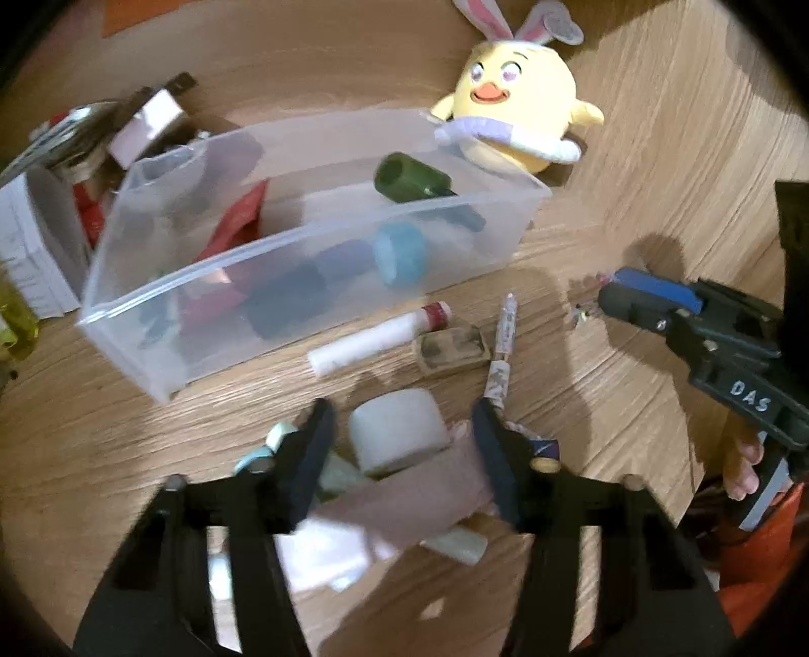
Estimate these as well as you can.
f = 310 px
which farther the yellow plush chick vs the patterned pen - The yellow plush chick.
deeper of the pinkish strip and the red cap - The red cap.
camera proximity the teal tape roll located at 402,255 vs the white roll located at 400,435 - The white roll.
